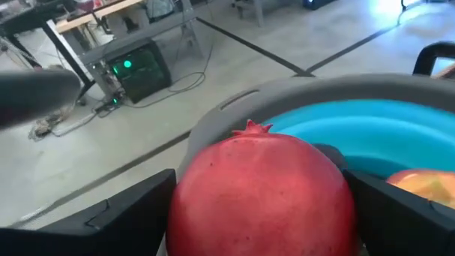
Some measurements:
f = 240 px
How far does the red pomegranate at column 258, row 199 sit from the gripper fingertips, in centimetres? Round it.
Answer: The gap is 3 cm.
